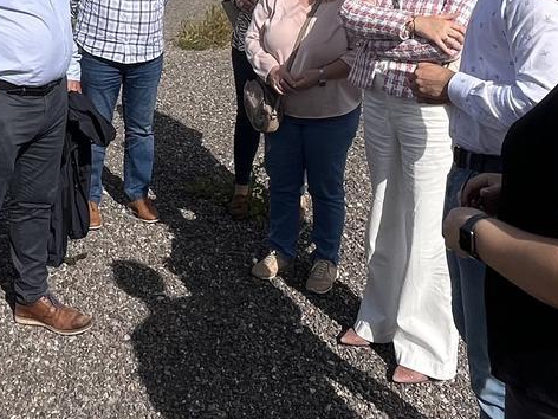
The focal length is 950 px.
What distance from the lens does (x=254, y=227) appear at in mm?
5686

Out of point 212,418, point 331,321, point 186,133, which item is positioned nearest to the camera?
point 212,418

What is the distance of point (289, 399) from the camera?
12.3 feet

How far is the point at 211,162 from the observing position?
22.7 feet

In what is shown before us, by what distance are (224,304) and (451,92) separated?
2.01 meters

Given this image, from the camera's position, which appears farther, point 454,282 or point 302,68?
point 302,68

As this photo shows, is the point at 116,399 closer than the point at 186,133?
Yes

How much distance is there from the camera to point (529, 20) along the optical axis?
8.76 feet

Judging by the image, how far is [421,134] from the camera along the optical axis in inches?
147

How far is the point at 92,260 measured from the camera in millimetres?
5096

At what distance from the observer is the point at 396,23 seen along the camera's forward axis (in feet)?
11.9

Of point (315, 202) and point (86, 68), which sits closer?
point (315, 202)

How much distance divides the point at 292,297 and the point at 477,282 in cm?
211

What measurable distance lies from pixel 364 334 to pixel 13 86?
182 cm

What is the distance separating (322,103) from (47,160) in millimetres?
1353

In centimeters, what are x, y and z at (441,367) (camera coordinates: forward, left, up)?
(390, -65, -63)

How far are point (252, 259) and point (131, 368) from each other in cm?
136

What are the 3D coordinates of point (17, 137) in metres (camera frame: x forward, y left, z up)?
(3.79, 1.06, 0.29)

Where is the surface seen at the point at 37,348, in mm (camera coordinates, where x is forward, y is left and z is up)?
(4121, 1046, -598)

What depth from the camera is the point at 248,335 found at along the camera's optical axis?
4.29 m

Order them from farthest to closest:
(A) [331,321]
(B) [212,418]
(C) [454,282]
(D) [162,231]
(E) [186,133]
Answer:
(E) [186,133], (D) [162,231], (A) [331,321], (B) [212,418], (C) [454,282]

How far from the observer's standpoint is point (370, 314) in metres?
4.19

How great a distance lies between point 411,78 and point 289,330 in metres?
1.48
